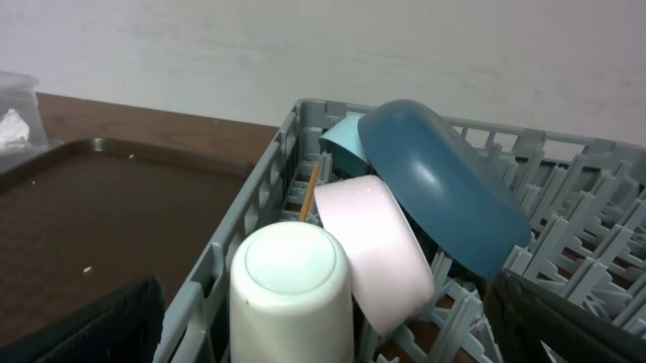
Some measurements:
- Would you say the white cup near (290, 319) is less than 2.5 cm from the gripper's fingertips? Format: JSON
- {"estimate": false}
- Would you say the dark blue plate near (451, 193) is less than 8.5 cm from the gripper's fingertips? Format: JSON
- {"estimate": false}
